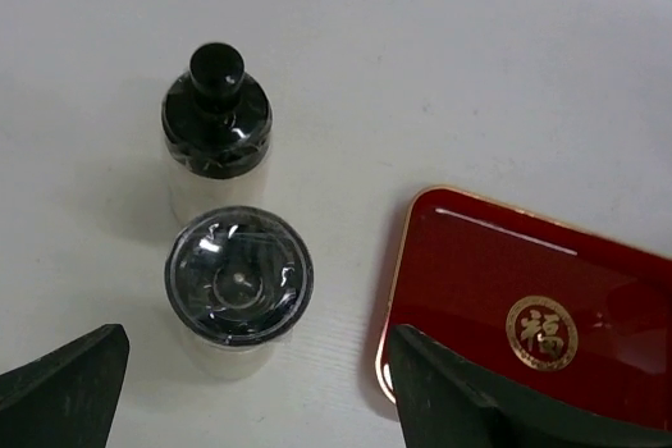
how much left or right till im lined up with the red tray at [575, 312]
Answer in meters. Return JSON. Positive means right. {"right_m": 0.230}
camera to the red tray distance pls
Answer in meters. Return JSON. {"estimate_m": 0.366}
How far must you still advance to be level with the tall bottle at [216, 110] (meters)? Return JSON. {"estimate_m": 0.136}
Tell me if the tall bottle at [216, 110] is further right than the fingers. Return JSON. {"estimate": false}
